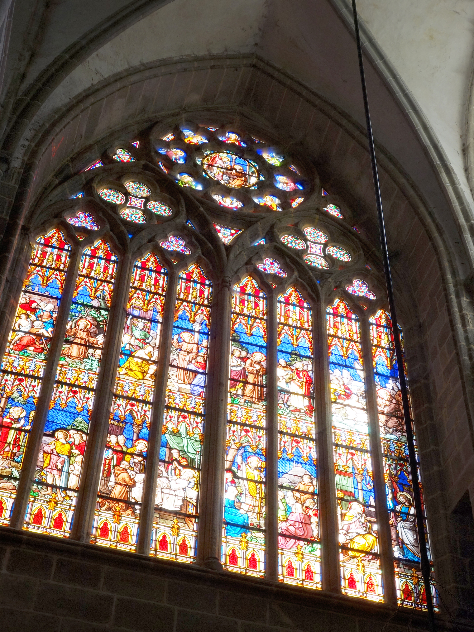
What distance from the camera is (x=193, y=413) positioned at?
31.5ft

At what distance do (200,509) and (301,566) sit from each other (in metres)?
1.04

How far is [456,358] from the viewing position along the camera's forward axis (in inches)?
401

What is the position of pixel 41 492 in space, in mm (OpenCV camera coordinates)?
(-1714, 1545, 8505)

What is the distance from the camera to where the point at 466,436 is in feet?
31.3

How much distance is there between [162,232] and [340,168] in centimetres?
299

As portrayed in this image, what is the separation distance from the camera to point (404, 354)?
11.2 m

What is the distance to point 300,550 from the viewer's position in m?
8.87

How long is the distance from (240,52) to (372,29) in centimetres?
176

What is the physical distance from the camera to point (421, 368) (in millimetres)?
10892

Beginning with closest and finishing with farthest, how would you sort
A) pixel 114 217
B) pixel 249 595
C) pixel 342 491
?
pixel 249 595, pixel 342 491, pixel 114 217

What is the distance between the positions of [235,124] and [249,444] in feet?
18.2

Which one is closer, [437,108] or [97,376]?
[97,376]

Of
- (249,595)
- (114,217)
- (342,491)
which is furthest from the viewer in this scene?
(114,217)

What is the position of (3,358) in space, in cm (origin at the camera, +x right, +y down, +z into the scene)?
(-225, 41, 934)

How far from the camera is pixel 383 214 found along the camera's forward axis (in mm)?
11945

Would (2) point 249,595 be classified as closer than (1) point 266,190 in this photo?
Yes

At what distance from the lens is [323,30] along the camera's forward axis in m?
12.3

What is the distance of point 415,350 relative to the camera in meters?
11.1

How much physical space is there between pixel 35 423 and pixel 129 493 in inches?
42.8

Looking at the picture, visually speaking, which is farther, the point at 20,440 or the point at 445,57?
the point at 445,57

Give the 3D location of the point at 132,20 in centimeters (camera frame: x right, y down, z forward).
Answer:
(-121, -344, 1132)

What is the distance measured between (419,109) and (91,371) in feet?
17.6
